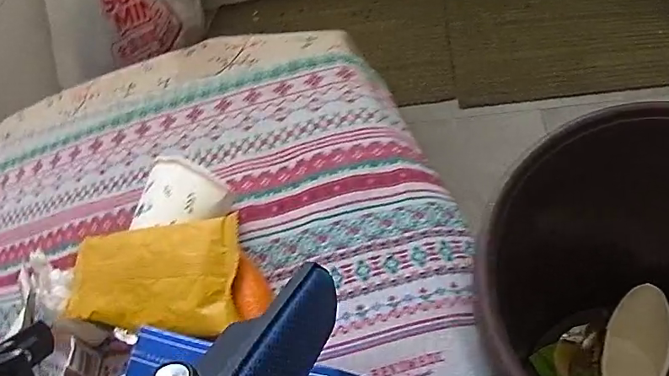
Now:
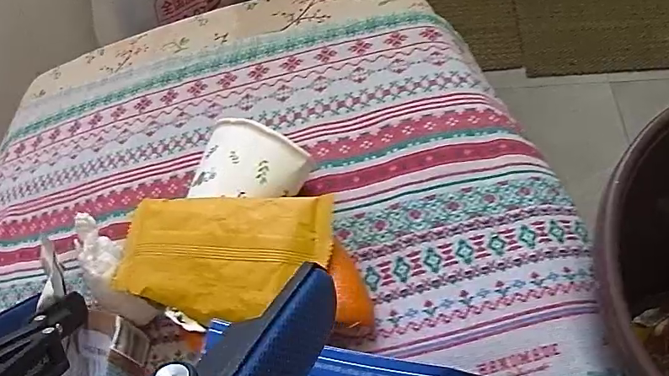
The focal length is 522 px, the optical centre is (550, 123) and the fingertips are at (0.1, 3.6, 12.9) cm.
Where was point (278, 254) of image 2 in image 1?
[196, 268]
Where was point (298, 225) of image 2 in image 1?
[210, 243]
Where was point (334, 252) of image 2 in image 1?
[241, 270]
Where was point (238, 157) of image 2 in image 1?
[170, 191]
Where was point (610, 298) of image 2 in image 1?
[481, 309]
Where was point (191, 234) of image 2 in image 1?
[126, 259]
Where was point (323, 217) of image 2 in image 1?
[231, 237]
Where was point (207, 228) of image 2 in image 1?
[138, 253]
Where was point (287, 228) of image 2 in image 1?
[201, 246]
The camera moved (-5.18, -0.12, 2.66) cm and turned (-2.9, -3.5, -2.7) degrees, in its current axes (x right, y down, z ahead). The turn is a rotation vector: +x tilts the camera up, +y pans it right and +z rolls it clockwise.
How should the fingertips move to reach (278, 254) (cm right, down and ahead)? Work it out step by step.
Same point in image 1: (196, 268)
Lens distortion: too large to triangulate
Depth by eye ≈ 22.4 cm
Right of the camera ≈ -13.3 cm
Down from the camera ≈ 6.4 cm
Offset = (right, down, depth) - fingertips = (-13.3, 6.4, 22.4) - (0.1, 3.6, 12.9) = (-13.4, 2.8, 9.5) cm
If I closed now, would that point be between the fingertips? no
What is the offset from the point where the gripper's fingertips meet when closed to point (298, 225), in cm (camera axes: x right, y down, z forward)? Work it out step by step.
Same point in image 1: (210, 243)
Lens distortion: too large to triangulate
Depth by eye ≈ 23.6 cm
Right of the camera ≈ -12.6 cm
Down from the camera ≈ 5.1 cm
Offset = (right, down, depth) - fingertips = (-12.6, 5.1, 23.6) - (0.1, 3.6, 12.9) = (-12.7, 1.5, 10.7) cm
If I closed now, would that point be between the fingertips? no
